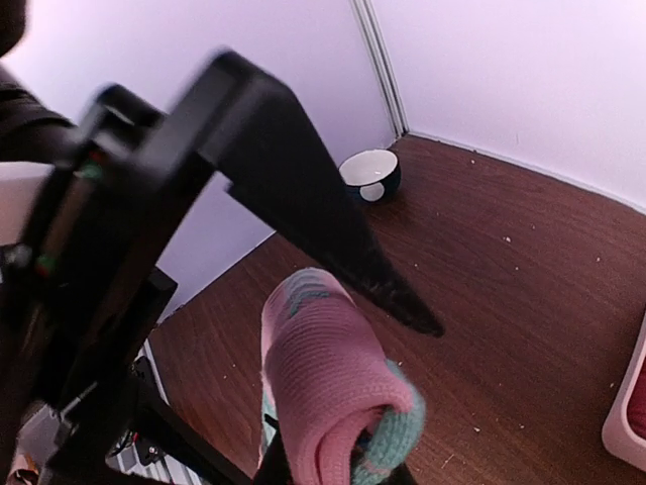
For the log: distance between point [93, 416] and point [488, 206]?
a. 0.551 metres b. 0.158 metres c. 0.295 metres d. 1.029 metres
a
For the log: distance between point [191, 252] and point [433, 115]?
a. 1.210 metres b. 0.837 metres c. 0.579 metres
c
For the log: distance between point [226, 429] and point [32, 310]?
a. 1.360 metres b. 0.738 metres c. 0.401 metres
c
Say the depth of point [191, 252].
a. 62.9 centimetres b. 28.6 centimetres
a
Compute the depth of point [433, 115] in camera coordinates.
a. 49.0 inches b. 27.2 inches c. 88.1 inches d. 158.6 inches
b
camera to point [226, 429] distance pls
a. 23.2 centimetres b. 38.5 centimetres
b
